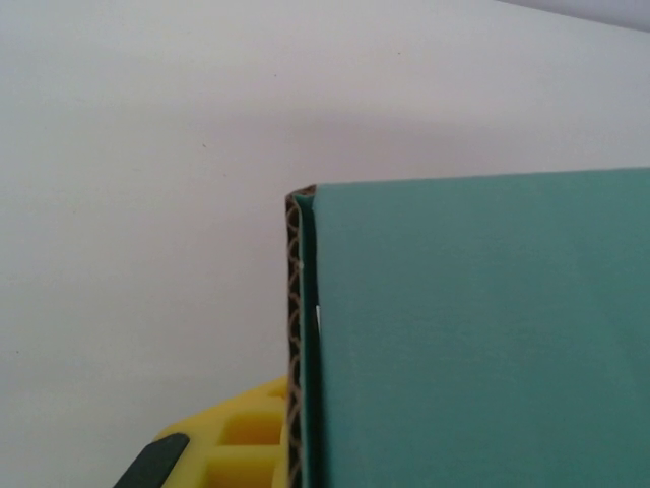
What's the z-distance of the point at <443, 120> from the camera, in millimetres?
I'd estimate 321mm.
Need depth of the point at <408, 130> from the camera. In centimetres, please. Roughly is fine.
Roughly 31cm.
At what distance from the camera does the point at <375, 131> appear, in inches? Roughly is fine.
Around 12in.
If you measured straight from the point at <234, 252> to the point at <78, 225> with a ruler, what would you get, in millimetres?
Straight line: 83mm.
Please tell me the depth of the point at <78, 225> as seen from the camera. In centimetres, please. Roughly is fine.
Close to 21cm.
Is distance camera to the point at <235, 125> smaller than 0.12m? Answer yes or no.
No
